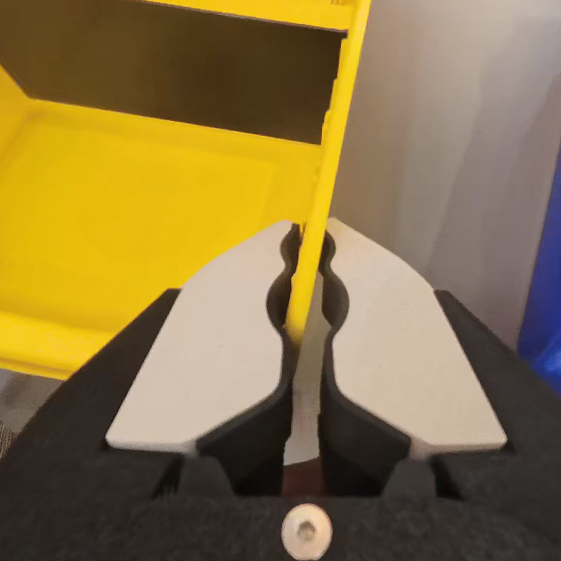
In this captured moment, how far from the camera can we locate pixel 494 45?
0.267m

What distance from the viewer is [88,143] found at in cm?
24.3

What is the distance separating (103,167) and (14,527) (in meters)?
0.215

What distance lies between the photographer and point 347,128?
0.844 feet

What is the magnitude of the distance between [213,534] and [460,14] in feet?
1.180

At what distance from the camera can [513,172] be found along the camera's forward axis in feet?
0.751

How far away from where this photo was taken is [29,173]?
0.779 ft

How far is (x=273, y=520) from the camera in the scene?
0.053 metres

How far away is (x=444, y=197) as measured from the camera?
22.9cm

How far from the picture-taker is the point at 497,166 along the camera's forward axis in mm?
232

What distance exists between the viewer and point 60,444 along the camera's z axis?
0.221 feet

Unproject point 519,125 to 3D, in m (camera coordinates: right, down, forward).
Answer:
(0.155, -0.101, 0.240)

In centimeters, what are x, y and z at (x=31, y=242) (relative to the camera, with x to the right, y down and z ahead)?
(-13.0, -2.2, 22.4)

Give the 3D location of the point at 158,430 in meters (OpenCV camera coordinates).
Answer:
(-0.019, 0.023, 0.068)
